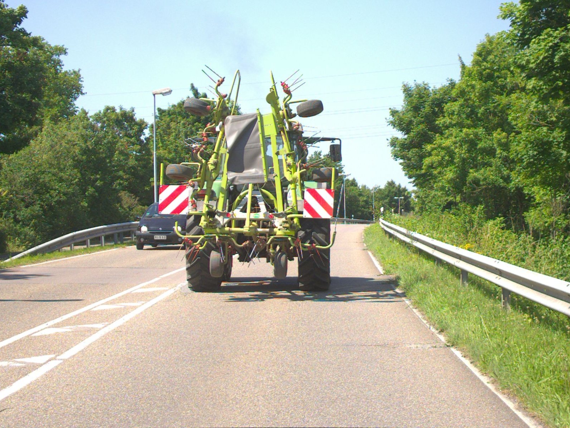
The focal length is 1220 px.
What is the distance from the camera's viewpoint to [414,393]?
9465mm

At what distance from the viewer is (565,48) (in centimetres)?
2290

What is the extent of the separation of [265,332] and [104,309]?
11.2 feet

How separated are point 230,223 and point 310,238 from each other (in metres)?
1.25

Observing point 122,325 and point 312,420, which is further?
point 122,325

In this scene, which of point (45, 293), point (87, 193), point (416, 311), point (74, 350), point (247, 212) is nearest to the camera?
point (74, 350)

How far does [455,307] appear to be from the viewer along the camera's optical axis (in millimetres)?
14706

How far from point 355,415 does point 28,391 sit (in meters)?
2.68

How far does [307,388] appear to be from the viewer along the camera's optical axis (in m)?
9.64

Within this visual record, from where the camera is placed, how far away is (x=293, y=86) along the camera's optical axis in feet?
57.1

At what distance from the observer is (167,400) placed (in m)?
9.15

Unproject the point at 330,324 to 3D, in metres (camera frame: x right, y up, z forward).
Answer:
(0.55, -1.31, 14.61)

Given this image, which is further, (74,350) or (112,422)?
(74,350)

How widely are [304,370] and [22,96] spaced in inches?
1210

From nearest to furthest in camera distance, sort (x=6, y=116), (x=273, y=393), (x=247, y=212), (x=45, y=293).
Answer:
1. (x=273, y=393)
2. (x=247, y=212)
3. (x=45, y=293)
4. (x=6, y=116)

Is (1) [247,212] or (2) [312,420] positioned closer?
(2) [312,420]

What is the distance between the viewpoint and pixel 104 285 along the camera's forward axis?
20.7 metres

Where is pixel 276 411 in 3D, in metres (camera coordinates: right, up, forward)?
(-0.06, -1.38, 8.60)

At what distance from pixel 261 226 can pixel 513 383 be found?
27.9 ft

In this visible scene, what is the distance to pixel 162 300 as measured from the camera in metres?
17.7

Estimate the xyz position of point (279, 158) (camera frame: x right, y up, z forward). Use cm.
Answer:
(-8, 79, 1754)

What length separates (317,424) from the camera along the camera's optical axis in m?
8.20

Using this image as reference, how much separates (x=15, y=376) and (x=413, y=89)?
5442 centimetres
